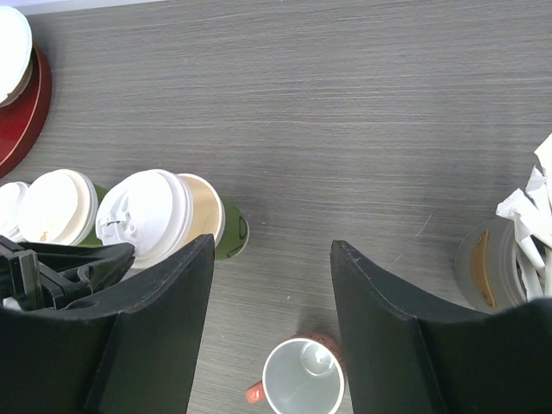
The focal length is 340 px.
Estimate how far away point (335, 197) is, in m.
0.388
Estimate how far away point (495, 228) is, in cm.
24.7
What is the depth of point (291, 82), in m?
0.432
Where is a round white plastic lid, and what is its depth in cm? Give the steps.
Pixel: (12, 191)
Endpoints: (14, 182), (14, 232)
Size in pixels = 232 − 182 = 50 px
Actual size ≈ 7.5 cm
Distance from the camera = focal length × actual size ÷ size in pixels = 340 × 7.5 ÷ 50 = 51.0 cm
